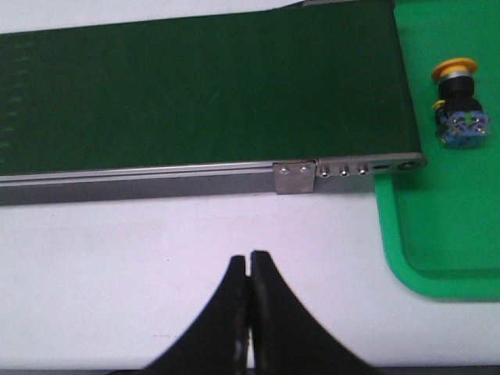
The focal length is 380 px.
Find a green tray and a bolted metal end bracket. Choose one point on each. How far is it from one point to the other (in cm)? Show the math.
Green tray: at (437, 235), depth ≈ 32.1 cm
Bolted metal end bracket: at (296, 176), depth ≈ 30.9 cm
Gap in the image plane ≈ 12.8 cm
Depth gap = 32.1 - 30.9 = 1.2 cm
Straight-line distance = sqrt(gap in the image plane^2 + depth gap^2) = sqrt(12.8^2 + 1.2^2) = 12.9 cm
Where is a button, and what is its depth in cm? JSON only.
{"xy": [457, 102], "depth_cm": 33.6}
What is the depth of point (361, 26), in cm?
32.9
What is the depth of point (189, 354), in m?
0.066
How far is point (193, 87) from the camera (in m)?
0.323
